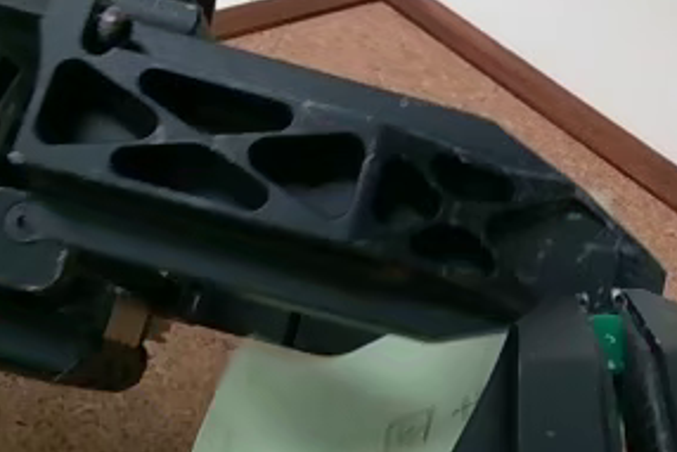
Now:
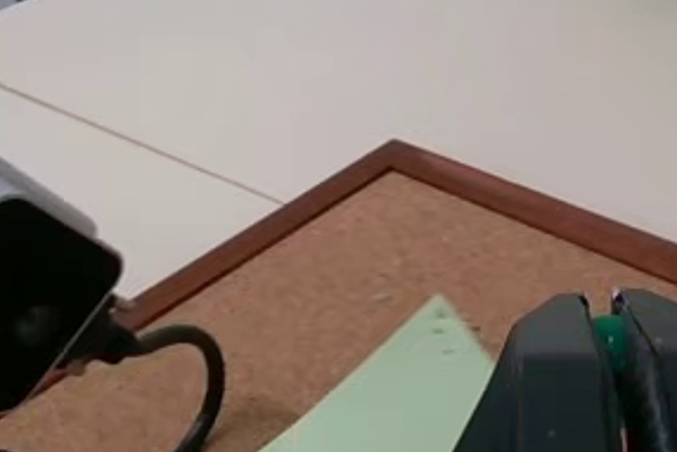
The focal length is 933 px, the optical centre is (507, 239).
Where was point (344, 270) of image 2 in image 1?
hidden
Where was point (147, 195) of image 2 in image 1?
out of view
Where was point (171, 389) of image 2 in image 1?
hidden
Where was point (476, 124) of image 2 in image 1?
out of view
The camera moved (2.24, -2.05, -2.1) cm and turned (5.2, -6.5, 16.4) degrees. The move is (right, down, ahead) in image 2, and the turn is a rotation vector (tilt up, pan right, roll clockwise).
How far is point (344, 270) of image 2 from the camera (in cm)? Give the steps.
Same point in image 1: hidden, so can't triangulate
Depth ~ 35.9 cm
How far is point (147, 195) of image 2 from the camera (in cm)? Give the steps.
Same point in image 1: out of view, so can't triangulate
Depth ~ 45.6 cm
